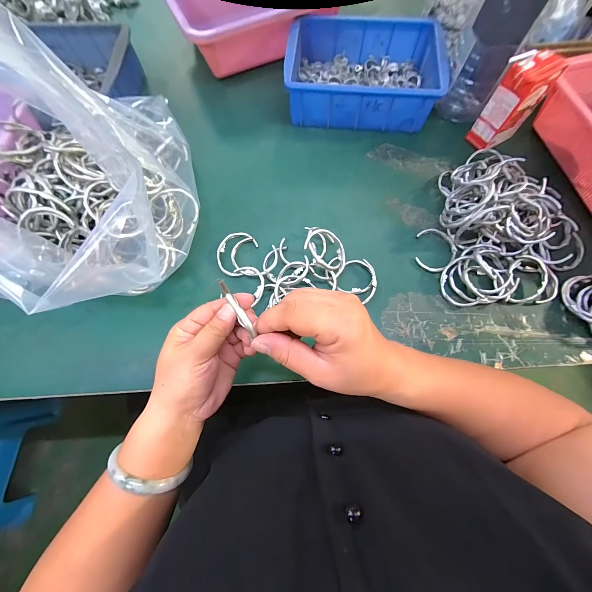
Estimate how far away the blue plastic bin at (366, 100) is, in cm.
44.8
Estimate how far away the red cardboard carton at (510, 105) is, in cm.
38.9
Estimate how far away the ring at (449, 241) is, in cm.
37.3
